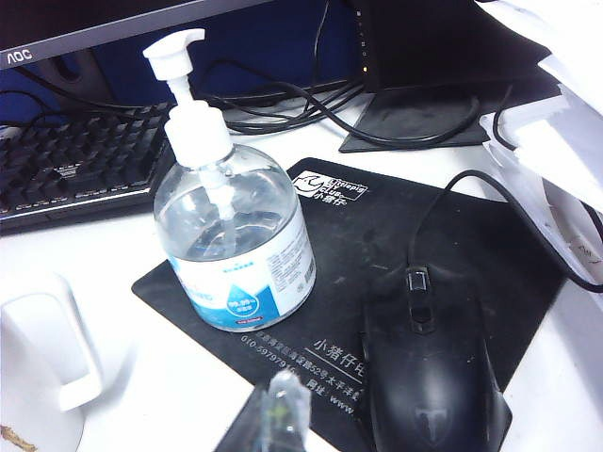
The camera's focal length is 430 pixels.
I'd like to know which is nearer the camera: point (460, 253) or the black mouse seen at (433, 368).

The black mouse seen at (433, 368).

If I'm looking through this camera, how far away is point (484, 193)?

32.9 cm.

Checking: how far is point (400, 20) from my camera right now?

38.1 cm.

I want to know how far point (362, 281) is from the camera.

28.3 cm.

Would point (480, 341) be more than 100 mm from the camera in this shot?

Yep.

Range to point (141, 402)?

24.3 cm.

